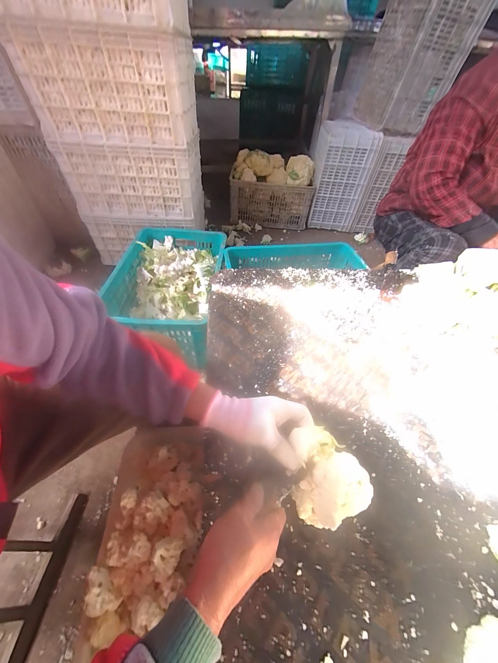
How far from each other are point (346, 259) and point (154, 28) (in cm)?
95.8

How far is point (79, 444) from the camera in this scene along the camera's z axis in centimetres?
36.4

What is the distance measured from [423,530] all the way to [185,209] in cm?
123.0

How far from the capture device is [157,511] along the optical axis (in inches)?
15.09

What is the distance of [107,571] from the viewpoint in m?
0.346

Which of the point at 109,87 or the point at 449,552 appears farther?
the point at 109,87

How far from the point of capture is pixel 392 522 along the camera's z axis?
0.333m

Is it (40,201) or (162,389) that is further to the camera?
(40,201)

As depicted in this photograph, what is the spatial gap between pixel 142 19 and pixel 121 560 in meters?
1.299

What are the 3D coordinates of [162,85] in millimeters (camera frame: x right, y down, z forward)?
(-282, -799, 786)

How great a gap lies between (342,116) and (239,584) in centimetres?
238.0

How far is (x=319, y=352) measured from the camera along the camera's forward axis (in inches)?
20.46

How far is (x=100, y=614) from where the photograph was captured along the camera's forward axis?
31.7 cm

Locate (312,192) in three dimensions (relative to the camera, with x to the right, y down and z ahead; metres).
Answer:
(0.394, -0.868, 1.512)

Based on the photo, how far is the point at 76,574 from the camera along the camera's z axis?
0.546m

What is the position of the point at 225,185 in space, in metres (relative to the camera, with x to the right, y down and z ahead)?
(-0.168, -1.040, 1.718)

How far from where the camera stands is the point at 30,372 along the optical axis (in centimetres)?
25.7

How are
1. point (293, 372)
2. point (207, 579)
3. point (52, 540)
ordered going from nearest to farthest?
point (207, 579) < point (293, 372) < point (52, 540)

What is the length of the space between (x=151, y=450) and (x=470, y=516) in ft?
1.689

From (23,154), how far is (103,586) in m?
1.568

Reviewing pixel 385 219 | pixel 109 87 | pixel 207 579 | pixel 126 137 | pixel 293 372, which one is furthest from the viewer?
pixel 385 219

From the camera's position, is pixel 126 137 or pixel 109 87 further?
pixel 126 137

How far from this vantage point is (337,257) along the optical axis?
3.355ft
